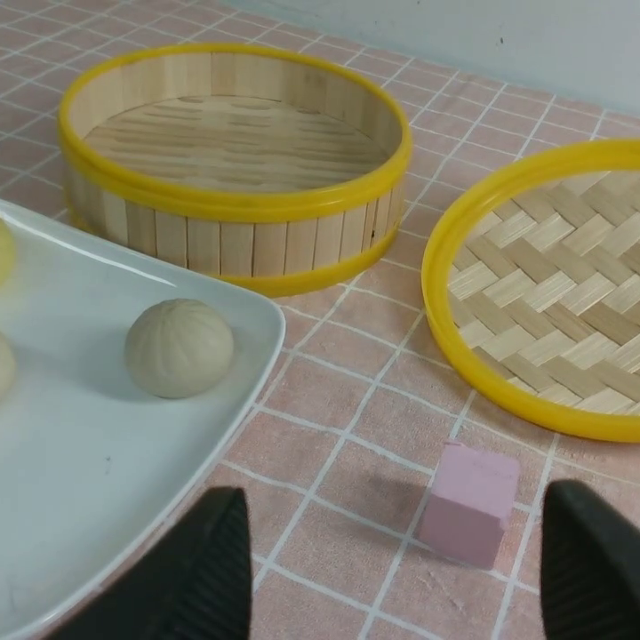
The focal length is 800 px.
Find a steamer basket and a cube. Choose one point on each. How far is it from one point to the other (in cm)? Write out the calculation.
Steamer basket: pixel (236, 145), depth: about 56.6 cm
Cube: pixel (469, 505), depth: about 33.1 cm
Gap across the image: about 24.3 cm
Depth gap = 56.6 - 33.1 = 23.5 cm
Total distance = sqrt(gap across the image^2 + depth gap^2) = sqrt(24.3^2 + 23.5^2) = 33.8 cm
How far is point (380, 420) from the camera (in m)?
0.407
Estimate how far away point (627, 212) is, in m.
0.513
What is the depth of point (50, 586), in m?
0.314
